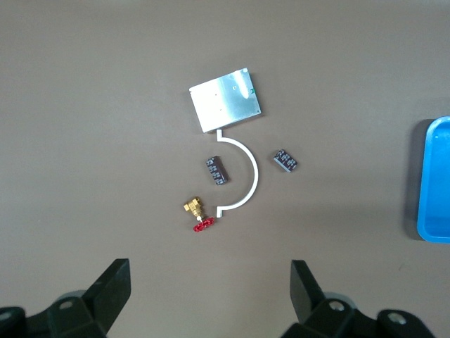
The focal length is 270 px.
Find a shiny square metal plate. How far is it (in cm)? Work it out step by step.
Position in the image: (226, 100)
Edges: (196, 110), (254, 90)
Apparent span = √((254 - 196)² + (110 - 90)²) = 61 px
True span ≈ 12.9 cm
Distance from the camera = focal length · true span / apparent span = 270 · 12.9 / 61 = 57.1 cm
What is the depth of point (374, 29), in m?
0.56
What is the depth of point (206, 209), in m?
0.65
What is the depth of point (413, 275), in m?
0.61
